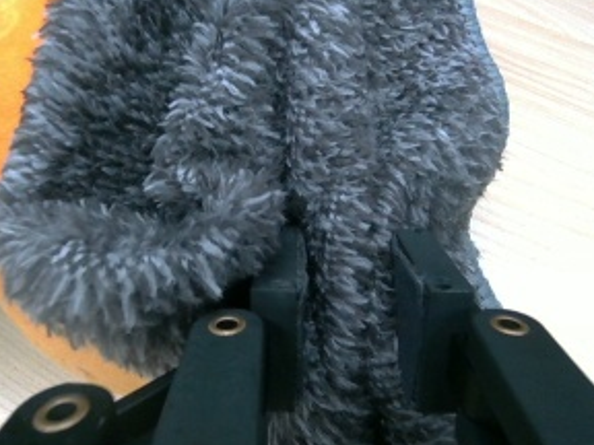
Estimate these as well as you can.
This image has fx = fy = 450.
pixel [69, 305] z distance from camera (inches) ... 3.1
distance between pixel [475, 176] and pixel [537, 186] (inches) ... 6.0
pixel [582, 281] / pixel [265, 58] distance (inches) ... 7.6
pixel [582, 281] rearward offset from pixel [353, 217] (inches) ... 4.6
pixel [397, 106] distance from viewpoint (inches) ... 4.5
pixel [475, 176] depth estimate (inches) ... 4.3
